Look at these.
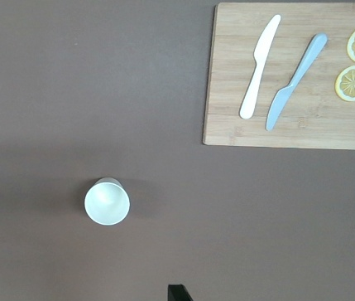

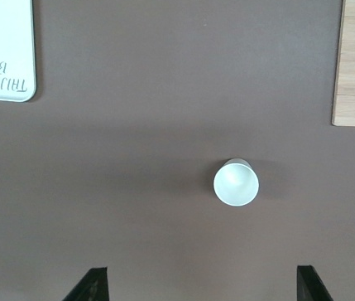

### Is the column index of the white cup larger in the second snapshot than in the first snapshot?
yes

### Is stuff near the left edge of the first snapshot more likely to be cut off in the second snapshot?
no

